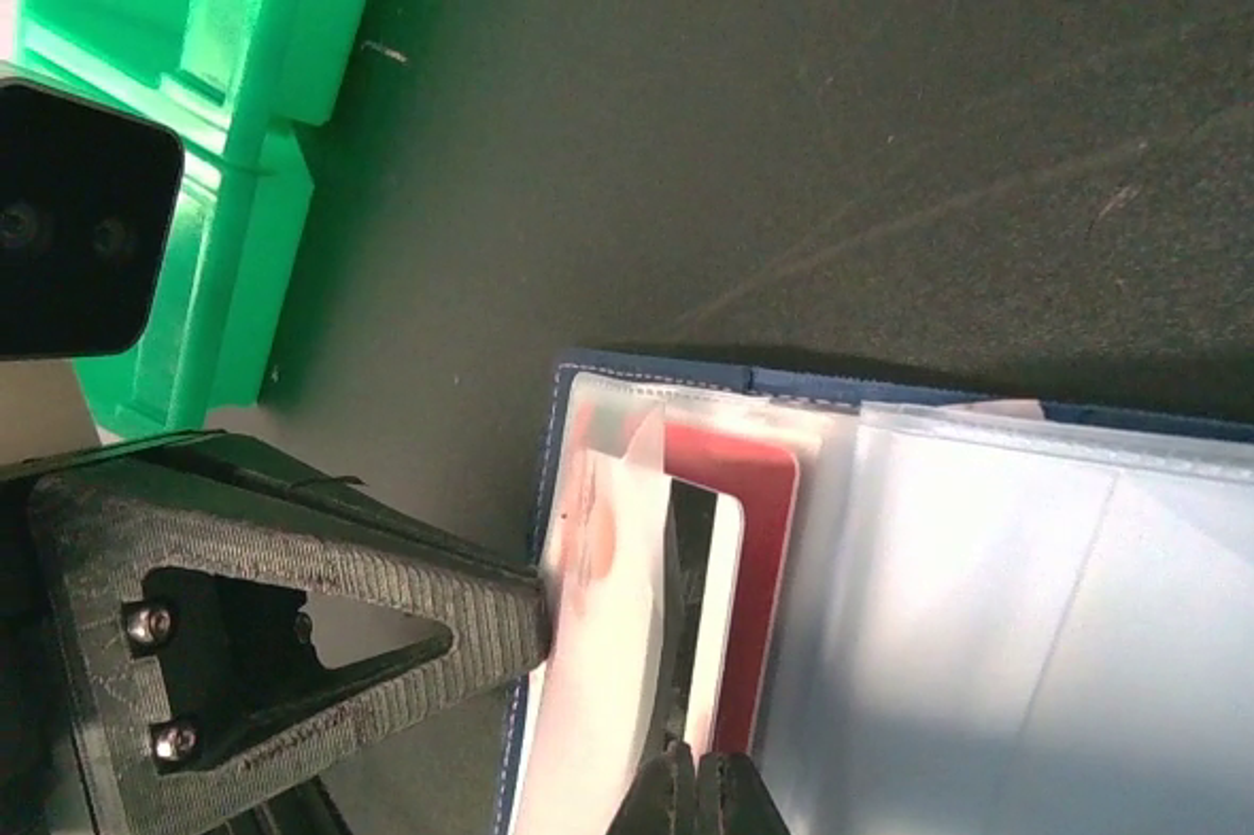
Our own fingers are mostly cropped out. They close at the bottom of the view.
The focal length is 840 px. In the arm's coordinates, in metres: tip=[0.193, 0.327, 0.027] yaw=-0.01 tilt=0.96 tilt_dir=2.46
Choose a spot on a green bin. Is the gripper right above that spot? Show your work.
Green bin: pixel (228, 73)
Where the gripper would land: (820, 772)
Offset right in the picture ≈ -0.168 m
Offset up in the picture ≈ 0.163 m
Picture right, in the arm's axes = (cos(yaw), sin(yaw)) = (cos(-0.01), sin(-0.01)) = (1.000, -0.010)
Picture up, in the arm's axes = (-sin(yaw), cos(yaw)) = (0.010, 1.000)
Move = offset right × picture right + offset up × picture up = -0.168 × (1.000, -0.010) + 0.163 × (0.010, 1.000) = (-0.166, 0.165) m
Target = tip + move = (0.193, 0.327) + (-0.166, 0.165) = (0.027, 0.492) m
Distance to move = √((-0.166)² + 0.165²) = 0.234 m
Lined up (within 0.02 m)? 0.234 ≥ 0.02, so no
